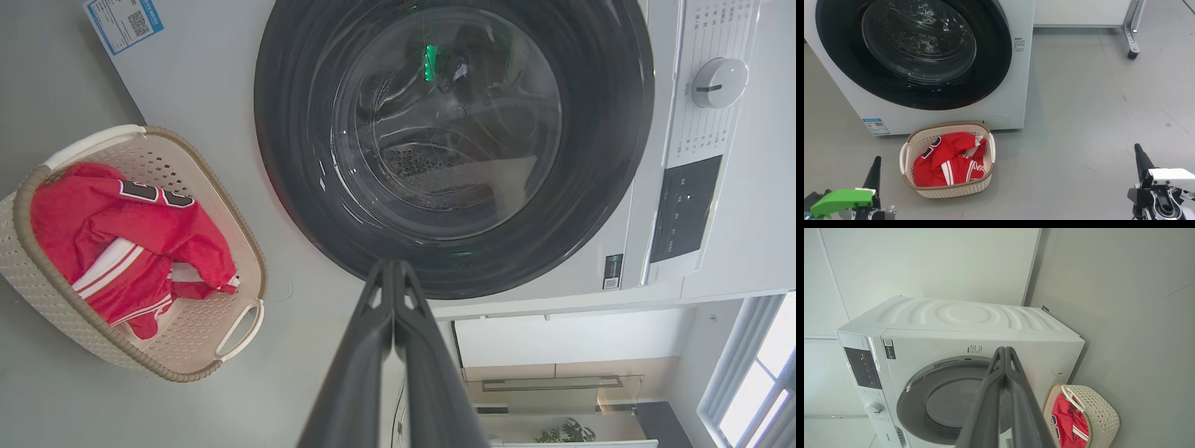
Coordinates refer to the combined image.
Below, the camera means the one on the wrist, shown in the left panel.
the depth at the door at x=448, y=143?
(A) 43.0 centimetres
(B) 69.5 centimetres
(A) 43.0 centimetres
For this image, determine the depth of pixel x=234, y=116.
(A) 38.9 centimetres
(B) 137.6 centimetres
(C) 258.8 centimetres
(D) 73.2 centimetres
(A) 38.9 centimetres
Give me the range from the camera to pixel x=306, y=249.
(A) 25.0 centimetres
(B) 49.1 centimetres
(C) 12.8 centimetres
(B) 49.1 centimetres
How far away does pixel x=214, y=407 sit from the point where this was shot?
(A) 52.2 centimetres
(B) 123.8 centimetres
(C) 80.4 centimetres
(A) 52.2 centimetres
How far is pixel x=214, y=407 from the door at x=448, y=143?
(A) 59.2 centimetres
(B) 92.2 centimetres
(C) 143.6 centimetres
(A) 59.2 centimetres
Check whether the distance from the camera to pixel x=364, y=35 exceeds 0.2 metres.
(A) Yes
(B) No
(A) Yes
